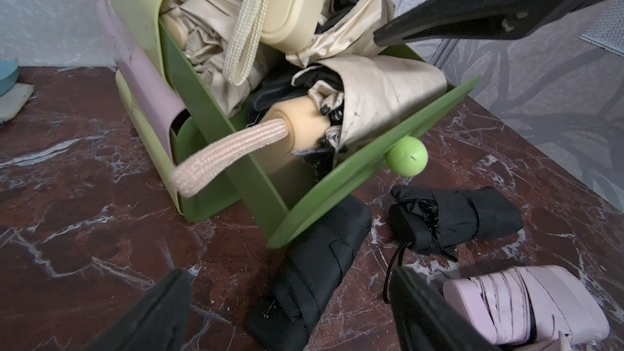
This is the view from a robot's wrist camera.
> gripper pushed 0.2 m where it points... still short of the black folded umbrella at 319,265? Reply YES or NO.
NO
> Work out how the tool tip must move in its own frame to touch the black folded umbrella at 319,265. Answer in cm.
2.7 right, 10.3 down and 8.6 forward
